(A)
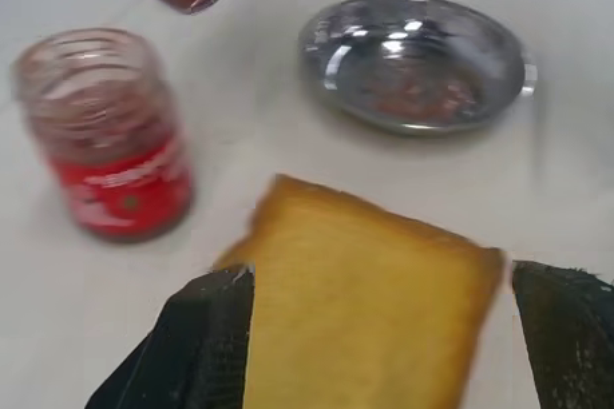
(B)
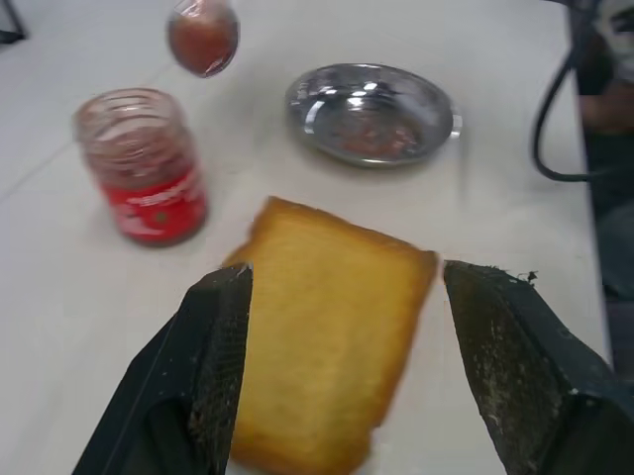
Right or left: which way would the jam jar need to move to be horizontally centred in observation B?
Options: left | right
right
